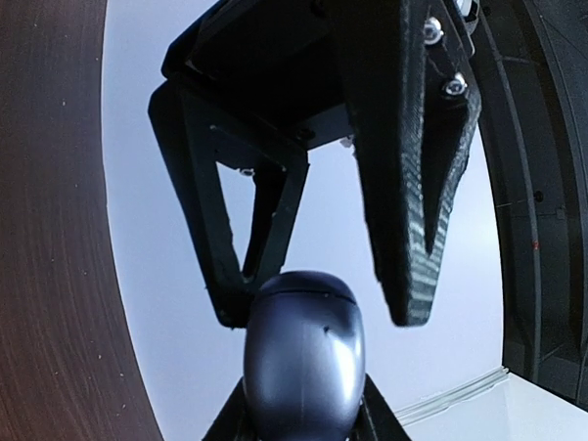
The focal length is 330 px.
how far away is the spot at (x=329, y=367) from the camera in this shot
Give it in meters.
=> 0.063
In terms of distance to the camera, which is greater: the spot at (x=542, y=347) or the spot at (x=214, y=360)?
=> spot at (x=542, y=347)
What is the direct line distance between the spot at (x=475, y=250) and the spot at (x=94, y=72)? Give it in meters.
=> 0.996
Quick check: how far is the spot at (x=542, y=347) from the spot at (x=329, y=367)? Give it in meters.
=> 3.117
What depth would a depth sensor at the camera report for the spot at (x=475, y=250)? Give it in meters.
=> 0.778
